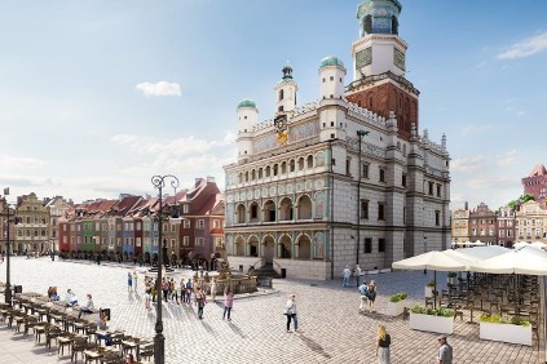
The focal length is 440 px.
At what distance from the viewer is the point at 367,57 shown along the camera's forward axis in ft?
178

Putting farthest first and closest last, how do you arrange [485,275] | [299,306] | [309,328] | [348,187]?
[348,187] → [485,275] → [299,306] → [309,328]

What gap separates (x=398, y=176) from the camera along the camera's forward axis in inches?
2039

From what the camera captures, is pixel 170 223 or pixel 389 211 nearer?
pixel 389 211

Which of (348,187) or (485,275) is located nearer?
(485,275)

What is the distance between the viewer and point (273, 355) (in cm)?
1571

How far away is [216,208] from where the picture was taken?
6506 cm

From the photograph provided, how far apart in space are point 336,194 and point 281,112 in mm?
12529

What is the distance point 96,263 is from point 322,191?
43922 millimetres

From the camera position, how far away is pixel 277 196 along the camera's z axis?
47510 mm

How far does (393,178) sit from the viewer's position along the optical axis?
50.7 metres

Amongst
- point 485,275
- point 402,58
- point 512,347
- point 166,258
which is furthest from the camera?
point 166,258

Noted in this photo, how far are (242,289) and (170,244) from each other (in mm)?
38042

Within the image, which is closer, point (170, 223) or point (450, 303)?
point (450, 303)

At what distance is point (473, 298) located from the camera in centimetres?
2525

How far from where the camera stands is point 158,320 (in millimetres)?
14065

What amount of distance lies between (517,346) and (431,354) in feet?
12.4

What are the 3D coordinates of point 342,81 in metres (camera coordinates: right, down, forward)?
(6.93, -10.25, 44.71)

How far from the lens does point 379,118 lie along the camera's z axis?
50425 millimetres

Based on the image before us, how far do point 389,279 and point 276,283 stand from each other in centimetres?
1067

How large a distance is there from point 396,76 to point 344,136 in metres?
14.5

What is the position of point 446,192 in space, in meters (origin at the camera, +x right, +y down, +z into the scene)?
(23.94, 1.42, 62.40)

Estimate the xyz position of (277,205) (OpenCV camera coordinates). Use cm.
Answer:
(36, 249, 4718)
